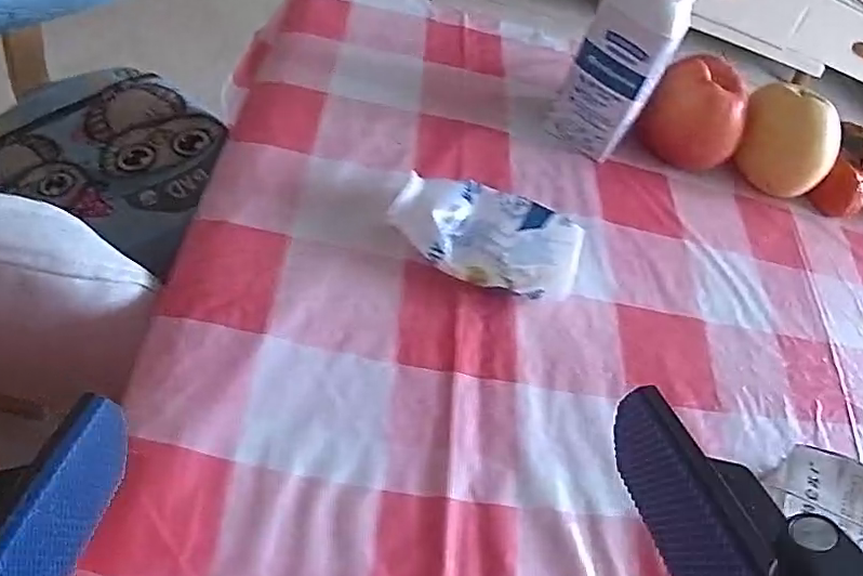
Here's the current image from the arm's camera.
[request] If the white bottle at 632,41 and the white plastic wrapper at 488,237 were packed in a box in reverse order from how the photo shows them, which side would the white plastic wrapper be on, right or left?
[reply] right
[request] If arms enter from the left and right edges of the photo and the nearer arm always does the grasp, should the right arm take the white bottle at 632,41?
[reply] yes
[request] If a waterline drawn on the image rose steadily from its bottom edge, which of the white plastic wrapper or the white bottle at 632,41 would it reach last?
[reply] the white bottle
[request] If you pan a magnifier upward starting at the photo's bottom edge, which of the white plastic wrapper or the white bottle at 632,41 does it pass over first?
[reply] the white plastic wrapper
